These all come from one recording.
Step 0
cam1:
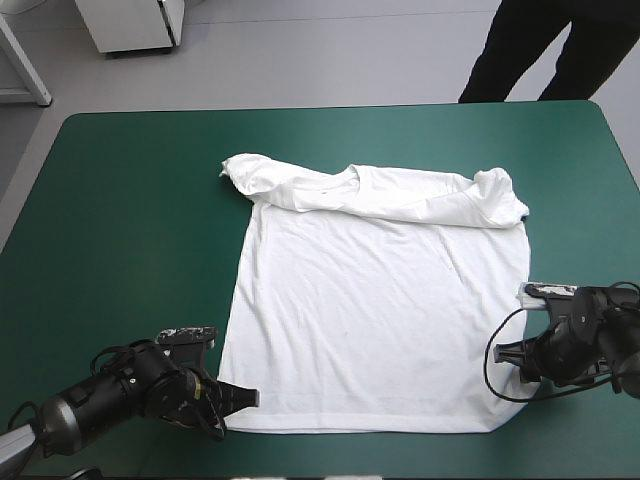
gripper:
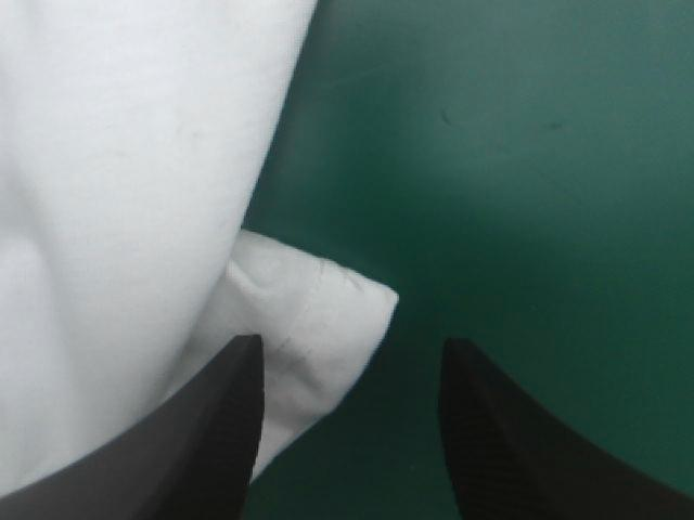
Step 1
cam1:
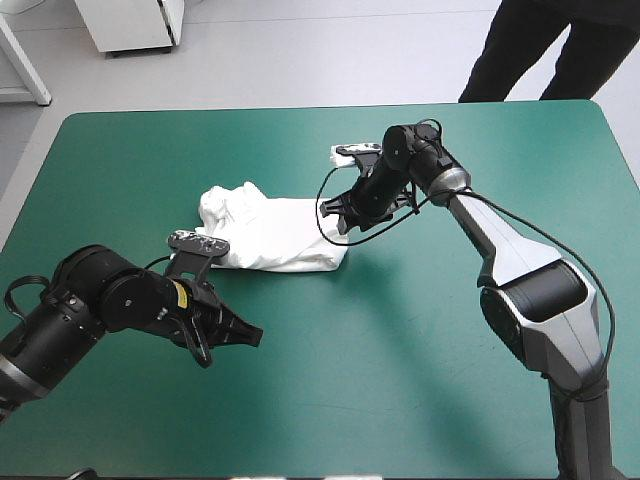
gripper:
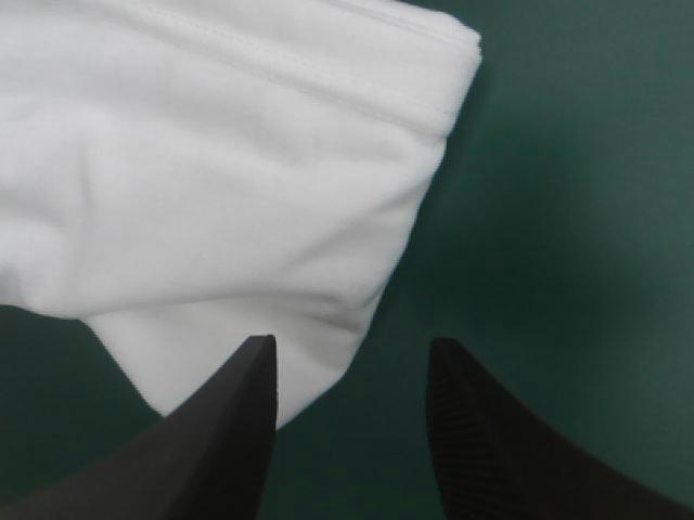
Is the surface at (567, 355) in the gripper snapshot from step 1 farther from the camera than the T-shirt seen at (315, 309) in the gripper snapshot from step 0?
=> Yes
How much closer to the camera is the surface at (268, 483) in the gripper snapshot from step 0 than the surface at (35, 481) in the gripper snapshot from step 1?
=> 75 millimetres
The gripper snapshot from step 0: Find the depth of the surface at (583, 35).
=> ~122 millimetres
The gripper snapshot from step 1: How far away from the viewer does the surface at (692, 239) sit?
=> ~144 millimetres
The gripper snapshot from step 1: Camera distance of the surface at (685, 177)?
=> ~143 millimetres
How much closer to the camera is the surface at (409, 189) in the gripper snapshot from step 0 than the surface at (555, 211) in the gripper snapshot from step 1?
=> 22 millimetres
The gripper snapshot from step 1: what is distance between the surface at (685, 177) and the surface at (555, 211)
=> ~33 millimetres
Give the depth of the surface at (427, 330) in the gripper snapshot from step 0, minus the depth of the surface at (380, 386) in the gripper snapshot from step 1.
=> -36 millimetres
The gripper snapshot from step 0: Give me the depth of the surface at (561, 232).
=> ~134 millimetres
